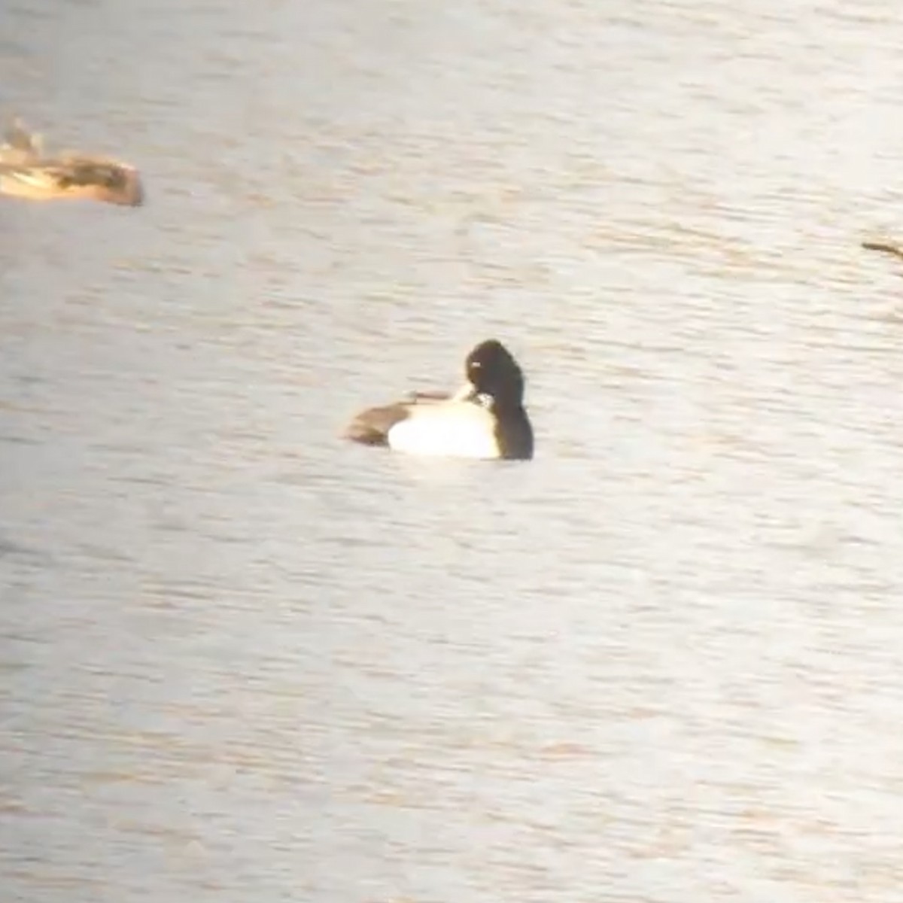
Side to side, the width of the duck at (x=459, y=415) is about 7.2 in.
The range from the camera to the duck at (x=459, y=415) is 136.3 in.
